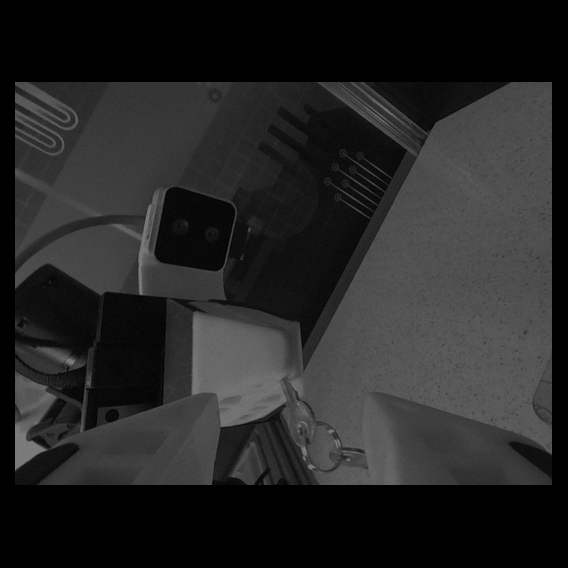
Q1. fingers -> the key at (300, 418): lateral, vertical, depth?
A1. right by 4 millimeters, down by 12 millimeters and forward by 7 millimeters

